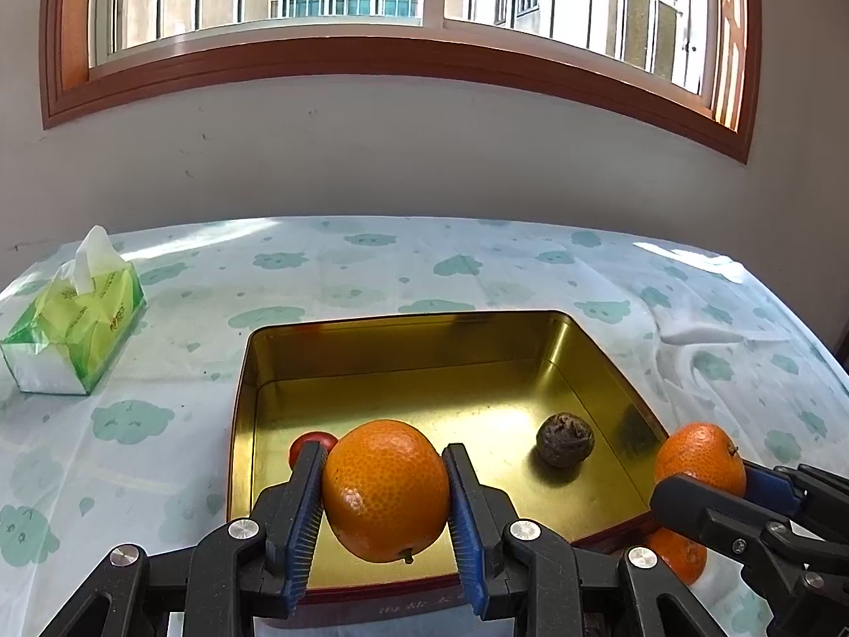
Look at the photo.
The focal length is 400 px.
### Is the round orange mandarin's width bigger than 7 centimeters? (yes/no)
No

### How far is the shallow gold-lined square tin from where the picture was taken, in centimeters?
30.3

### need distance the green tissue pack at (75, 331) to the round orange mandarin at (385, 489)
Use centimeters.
29.2

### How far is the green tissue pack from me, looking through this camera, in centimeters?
25.0

